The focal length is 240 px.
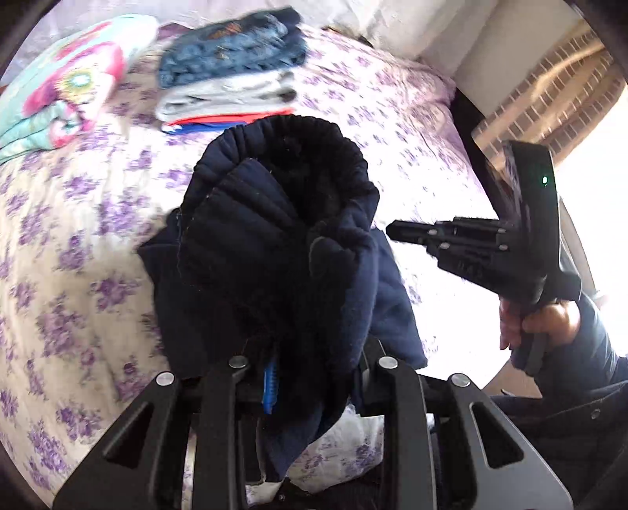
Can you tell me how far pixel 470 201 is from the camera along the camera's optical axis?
549 millimetres

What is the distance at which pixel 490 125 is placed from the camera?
1.690 ft

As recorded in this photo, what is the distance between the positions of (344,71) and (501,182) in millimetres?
634

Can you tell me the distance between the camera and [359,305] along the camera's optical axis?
0.085 meters

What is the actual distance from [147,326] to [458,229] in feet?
1.006

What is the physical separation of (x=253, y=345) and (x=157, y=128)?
15.04 inches

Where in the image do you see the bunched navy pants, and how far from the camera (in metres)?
(283, 220), 0.115 metres

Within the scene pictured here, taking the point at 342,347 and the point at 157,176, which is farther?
the point at 157,176

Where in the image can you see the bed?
[79,235]

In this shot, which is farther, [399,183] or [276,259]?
[399,183]

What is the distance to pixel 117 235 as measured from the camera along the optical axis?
21.0 cm

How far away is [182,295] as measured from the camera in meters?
0.196

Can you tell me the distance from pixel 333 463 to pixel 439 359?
0.213 metres

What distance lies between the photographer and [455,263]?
0.157m

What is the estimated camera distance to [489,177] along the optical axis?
2.090 feet

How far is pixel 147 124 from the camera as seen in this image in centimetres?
27.9

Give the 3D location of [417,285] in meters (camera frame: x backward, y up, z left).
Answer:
(-0.345, -0.042, -0.164)

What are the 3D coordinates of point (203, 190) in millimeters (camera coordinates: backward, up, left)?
(-124, 39, 62)

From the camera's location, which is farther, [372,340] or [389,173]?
[389,173]
